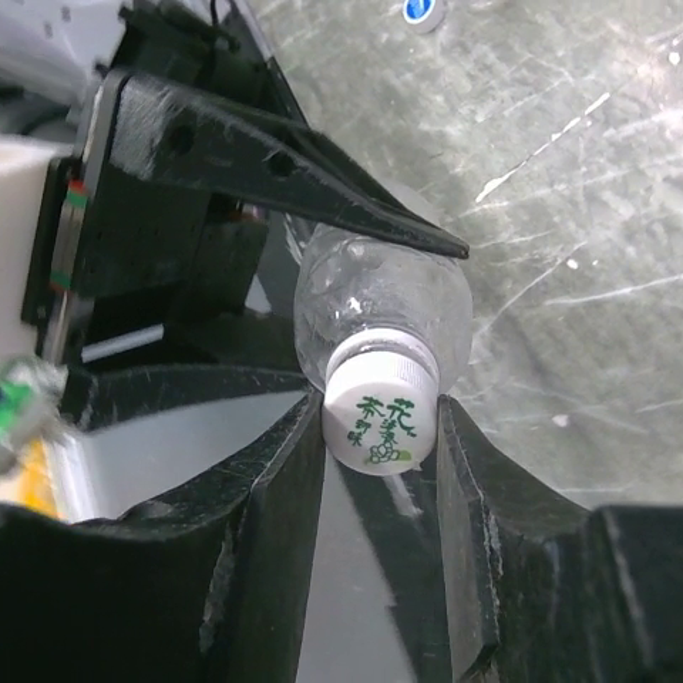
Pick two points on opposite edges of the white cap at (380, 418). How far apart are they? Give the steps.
Actual size ≈ 3.2 cm
Edge pixels: (380, 350), (380, 474)
Apparent size = 474 - 350 = 124 px
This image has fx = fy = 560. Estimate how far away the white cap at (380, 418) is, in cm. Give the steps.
Depth = focal length * actual size / apparent size = 560 * 3.2 / 124 = 14.5 cm
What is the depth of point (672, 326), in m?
0.345
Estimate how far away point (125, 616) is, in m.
0.049
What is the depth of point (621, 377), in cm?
36.0
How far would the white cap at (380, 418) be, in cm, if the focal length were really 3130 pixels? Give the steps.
Depth = focal length * actual size / apparent size = 3130 * 3.2 / 124 = 80.8 cm
